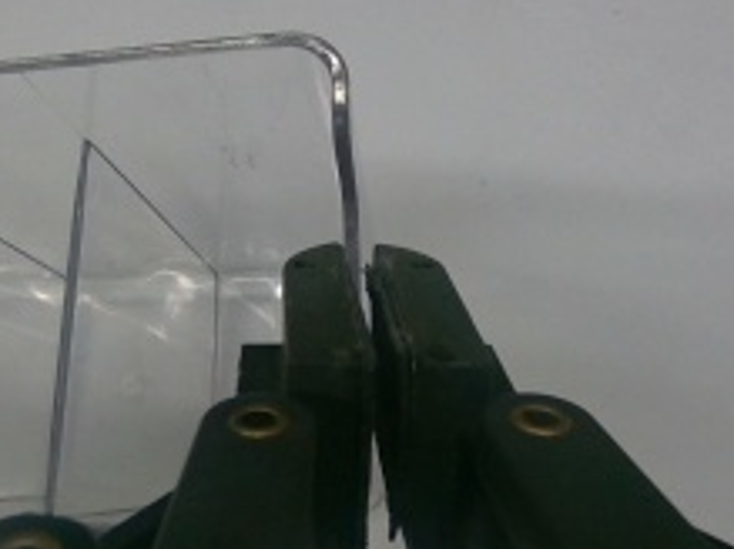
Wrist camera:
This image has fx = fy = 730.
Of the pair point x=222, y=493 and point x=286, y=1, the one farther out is point x=286, y=1.
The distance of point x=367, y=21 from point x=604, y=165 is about 8.7 cm.
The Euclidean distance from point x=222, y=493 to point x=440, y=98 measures 17.5 cm.
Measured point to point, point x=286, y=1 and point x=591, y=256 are 12.9 cm apart.
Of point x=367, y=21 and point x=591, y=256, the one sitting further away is point x=367, y=21.
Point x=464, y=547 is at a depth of 8.0 cm.
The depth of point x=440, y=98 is 21.8 cm.
